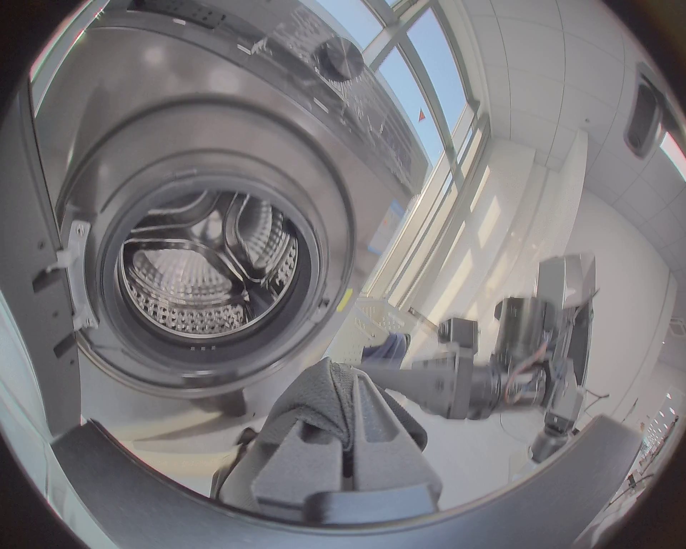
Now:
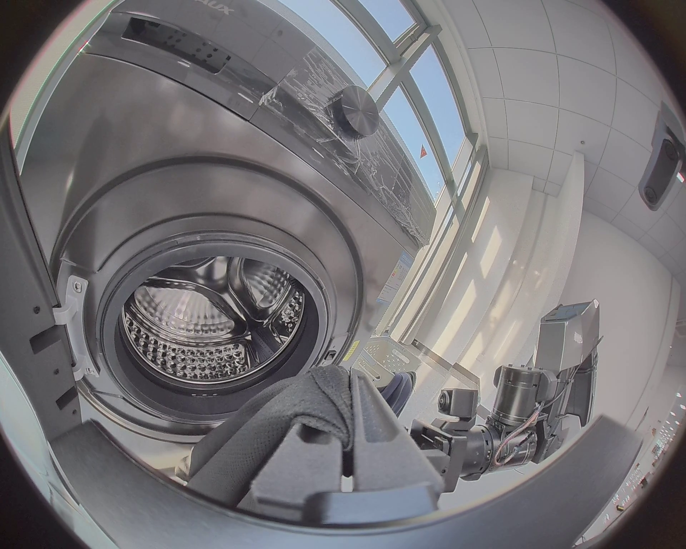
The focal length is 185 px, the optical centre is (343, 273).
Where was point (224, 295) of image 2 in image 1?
[221, 254]
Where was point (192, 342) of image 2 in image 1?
[191, 305]
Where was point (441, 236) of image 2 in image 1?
[439, 203]
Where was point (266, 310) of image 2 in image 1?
[262, 270]
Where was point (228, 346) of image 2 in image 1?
[226, 306]
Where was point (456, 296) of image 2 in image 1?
[453, 265]
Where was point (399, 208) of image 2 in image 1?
[388, 152]
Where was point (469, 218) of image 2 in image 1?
[468, 186]
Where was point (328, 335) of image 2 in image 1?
[321, 280]
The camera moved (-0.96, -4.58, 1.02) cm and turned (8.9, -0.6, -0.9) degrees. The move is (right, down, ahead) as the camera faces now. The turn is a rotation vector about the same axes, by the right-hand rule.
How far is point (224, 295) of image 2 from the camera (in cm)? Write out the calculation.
Same point in image 1: (221, 254)
Lens distortion: too large to triangulate
Estimated depth ≈ 44.5 cm
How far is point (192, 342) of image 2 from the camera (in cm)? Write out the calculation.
Same point in image 1: (191, 305)
Lens distortion: too large to triangulate
Estimated depth ≈ 40.3 cm
